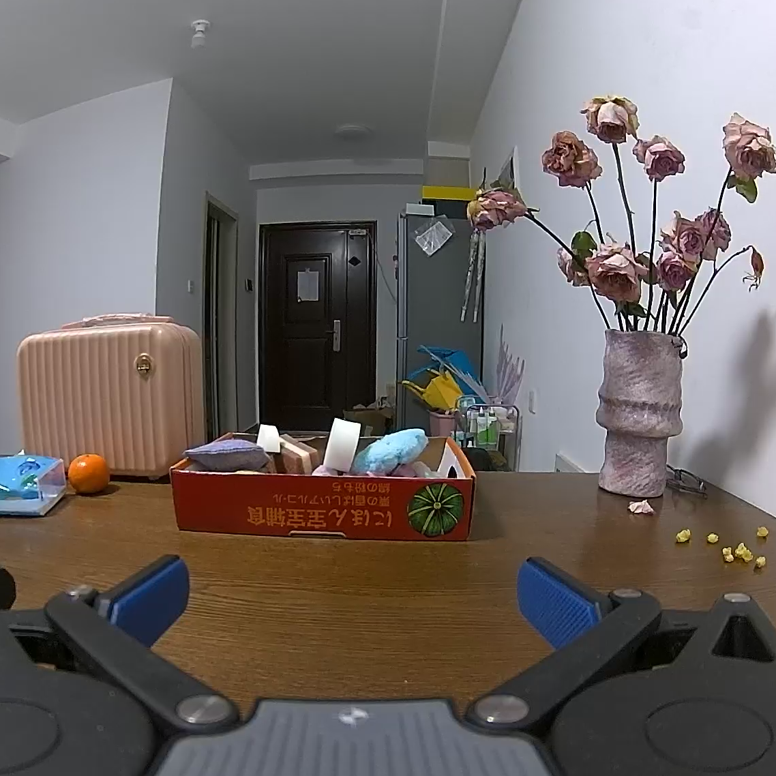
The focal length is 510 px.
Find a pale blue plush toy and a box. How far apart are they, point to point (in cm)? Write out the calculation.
Pale blue plush toy: pixel (397, 449), depth ≈ 58.3 cm
Box: pixel (355, 507), depth ≈ 53.1 cm
Gap across the image ≈ 7.7 cm
Depth gap = 58.3 - 53.1 = 5.2 cm
Straight-line distance = sqrt(gap across the image^2 + depth gap^2) = sqrt(7.7^2 + 5.2^2) = 9.3 cm
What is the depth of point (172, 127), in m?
2.672
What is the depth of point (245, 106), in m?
3.114
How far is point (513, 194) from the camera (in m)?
0.554
